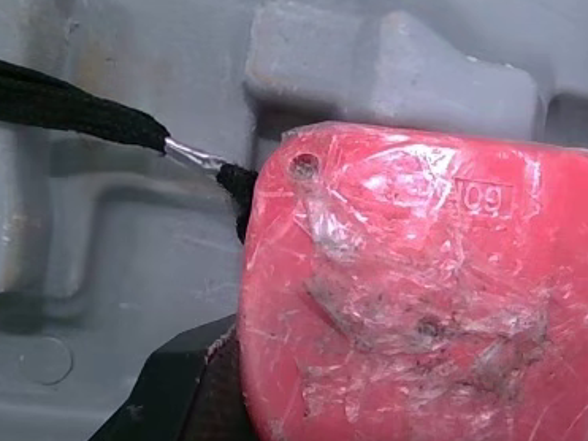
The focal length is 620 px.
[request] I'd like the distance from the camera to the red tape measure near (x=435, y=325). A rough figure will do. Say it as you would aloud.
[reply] Eighty-two millimetres
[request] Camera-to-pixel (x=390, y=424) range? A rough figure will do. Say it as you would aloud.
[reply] Eighty-one millimetres
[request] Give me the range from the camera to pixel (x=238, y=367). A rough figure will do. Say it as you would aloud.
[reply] Eighty-nine millimetres
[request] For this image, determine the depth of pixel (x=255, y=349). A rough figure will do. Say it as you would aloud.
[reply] Eighty-six millimetres
